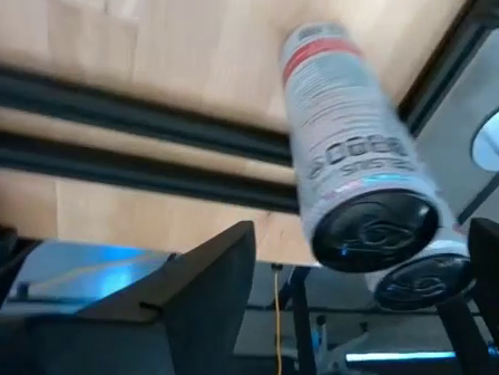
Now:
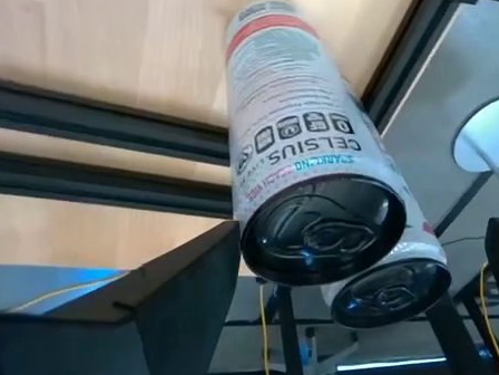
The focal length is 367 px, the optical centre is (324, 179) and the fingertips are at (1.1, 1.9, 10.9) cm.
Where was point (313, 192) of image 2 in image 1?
[373, 200]
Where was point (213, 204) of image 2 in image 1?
[259, 197]
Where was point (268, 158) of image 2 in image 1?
[341, 170]
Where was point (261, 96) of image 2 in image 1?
[328, 115]
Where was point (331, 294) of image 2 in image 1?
[374, 280]
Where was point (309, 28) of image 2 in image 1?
[361, 51]
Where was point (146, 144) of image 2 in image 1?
[210, 143]
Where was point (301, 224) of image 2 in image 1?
[359, 224]
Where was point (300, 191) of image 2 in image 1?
[364, 198]
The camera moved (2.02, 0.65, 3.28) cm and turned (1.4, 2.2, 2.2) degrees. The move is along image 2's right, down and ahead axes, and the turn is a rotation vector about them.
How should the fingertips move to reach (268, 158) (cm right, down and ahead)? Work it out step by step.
Match in image 1: (341, 170)
Lens distortion: small
Without the rotation = (341, 170) rotated by (-1.4, -2.2, -2.2) degrees = (327, 179)
Shift in x = 327 - 268 = 59 px
Pixels from centre = 327 - 324 = 3 px
Depth = (focal length · move right - pixels from centre · move ahead) / shift = (367 · 2.02 - 3 · 3.28) / 59 = (741.34 - 9.84) / 59 = 731.5 / 59 = 12.4 cm
Right of the camera = (x - centre x) · depth / focal length = (268 - 324) · 12.4 / 367 = -1.9 cm
Down from the camera = (y - centre y) · depth / focal length = (158 - 179) · 12.4 / 367 = -0.7 cm
From the fingertips = (right, down, depth) - fingertips = (-1.9, -0.7, 12.4) - (1.1, 1.9, 10.9) = (-3.0, -2.6, 1.5) cm
Would closing now pinch that exact spot? no
